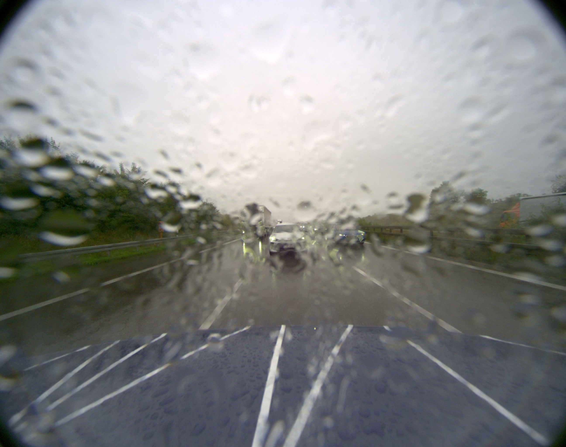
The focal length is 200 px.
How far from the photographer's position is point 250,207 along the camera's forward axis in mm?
25574

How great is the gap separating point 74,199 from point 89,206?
4.92 ft

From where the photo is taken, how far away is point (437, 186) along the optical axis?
6925 centimetres

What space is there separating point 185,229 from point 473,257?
27.5 meters

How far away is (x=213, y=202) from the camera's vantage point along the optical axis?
118ft

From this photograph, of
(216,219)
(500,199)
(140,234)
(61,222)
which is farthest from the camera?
(500,199)

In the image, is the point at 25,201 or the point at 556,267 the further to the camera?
the point at 25,201

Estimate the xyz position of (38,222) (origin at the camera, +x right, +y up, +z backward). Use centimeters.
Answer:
(-1308, 15, -1059)

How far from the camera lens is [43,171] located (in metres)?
11.1

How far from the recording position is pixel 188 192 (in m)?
26.8

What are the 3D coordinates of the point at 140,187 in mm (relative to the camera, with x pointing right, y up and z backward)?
(-14873, 3922, -20528)

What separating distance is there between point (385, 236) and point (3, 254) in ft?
67.6

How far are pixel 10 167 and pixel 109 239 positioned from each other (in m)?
5.98

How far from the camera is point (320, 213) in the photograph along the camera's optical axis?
87.0 ft

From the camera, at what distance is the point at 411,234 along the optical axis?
42.8 feet

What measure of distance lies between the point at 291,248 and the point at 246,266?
216 centimetres

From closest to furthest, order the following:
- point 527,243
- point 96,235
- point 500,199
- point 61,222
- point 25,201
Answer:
point 527,243, point 25,201, point 61,222, point 96,235, point 500,199

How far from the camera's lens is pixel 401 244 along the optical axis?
38.2 ft

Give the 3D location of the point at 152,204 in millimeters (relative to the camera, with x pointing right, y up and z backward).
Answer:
(-13283, 2117, -20111)

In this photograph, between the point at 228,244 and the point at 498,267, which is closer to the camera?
the point at 498,267

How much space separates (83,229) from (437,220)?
186 ft

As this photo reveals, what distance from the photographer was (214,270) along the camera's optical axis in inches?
291
